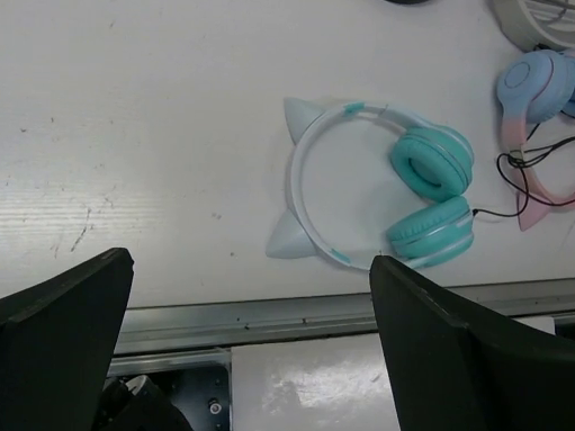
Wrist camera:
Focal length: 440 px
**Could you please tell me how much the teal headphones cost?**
I'm sorry, but the photo doesn't show what the headphones cost.

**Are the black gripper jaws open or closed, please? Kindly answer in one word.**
Open

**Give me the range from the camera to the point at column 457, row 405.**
~3.2 inches

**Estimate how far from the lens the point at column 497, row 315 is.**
~3.5 inches

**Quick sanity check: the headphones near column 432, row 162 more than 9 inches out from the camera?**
Yes

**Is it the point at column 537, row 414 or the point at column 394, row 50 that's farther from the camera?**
The point at column 394, row 50

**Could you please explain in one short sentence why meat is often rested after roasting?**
Resting helps the meat keep more of its juices when it is sliced.

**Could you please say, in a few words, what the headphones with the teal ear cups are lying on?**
On a scuffed white surface.

